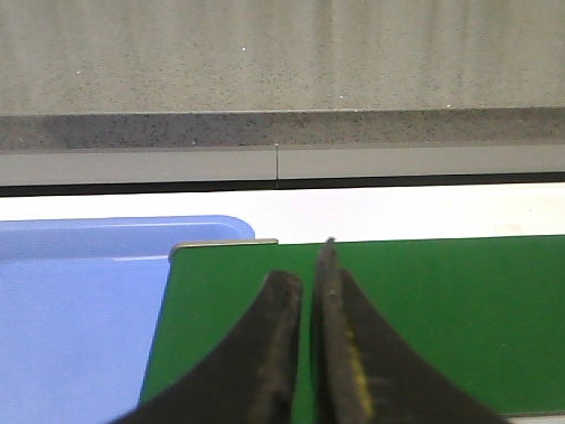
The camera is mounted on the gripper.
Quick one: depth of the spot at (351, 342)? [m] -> Estimated at 0.082 m.
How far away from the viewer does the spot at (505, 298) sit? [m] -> Close to 0.362 m.
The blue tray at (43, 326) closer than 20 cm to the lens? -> Nope.
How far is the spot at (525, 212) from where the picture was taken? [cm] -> I'd say 55.7 cm.
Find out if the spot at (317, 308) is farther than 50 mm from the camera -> Yep.
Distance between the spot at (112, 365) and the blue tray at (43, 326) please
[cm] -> Around 7.5 cm.
